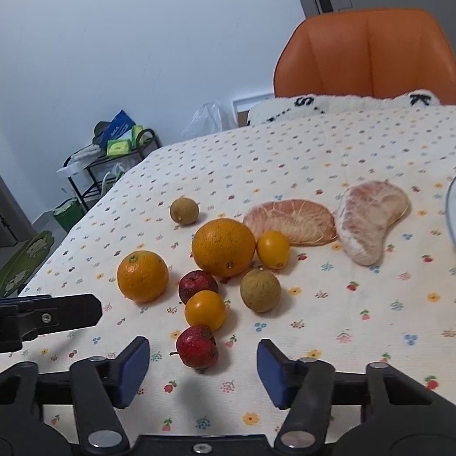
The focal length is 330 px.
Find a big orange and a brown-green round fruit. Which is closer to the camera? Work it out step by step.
Big orange: at (223, 246), depth ≈ 21.3 cm
Brown-green round fruit: at (259, 288), depth ≈ 18.8 cm
Comparison: 18.8 < 21.3
Closer: brown-green round fruit
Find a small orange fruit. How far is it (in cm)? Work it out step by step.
Location: (206, 308)
Edges: (185, 304), (225, 313)
Apparent span = √((225 - 185)² + (313 - 304)²) = 41 px
Actual span ≈ 2.4 cm
Distance from the camera = focal length × actual span / apparent span = 330 × 2.4 / 41 = 19.3 cm
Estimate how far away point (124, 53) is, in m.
1.531
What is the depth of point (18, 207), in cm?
242.4
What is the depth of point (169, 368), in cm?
19.1
